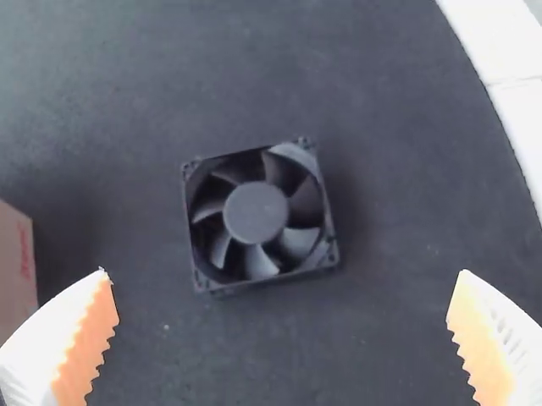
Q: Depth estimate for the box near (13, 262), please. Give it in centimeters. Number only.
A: 29.9
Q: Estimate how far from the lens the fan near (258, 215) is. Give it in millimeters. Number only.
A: 302
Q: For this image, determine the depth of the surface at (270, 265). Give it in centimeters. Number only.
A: 29.3
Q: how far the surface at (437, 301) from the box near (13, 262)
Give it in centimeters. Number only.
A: 31.3
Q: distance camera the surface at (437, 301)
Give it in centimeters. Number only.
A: 30.4
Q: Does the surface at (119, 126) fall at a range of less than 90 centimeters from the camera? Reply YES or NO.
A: YES
